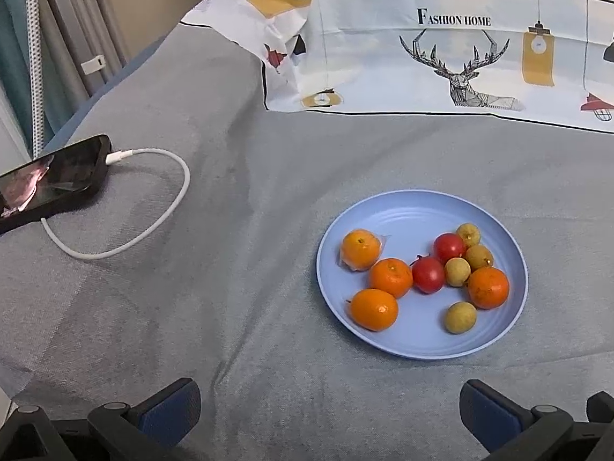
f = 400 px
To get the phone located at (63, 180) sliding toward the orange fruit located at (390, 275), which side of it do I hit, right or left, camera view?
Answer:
Left.
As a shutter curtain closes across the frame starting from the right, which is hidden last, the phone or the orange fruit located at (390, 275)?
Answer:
The phone.
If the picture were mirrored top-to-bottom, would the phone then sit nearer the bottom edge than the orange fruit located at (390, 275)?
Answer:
Yes.
